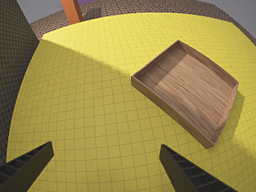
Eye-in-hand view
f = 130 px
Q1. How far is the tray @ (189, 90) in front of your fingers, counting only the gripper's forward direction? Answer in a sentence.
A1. The forward offset of the tray @ (189, 90) from the gripper's fingertips along the gripper's pointing direction is 13.7cm.

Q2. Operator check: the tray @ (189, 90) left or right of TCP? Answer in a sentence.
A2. To center on the tray @ (189, 90), the arm must translate right.

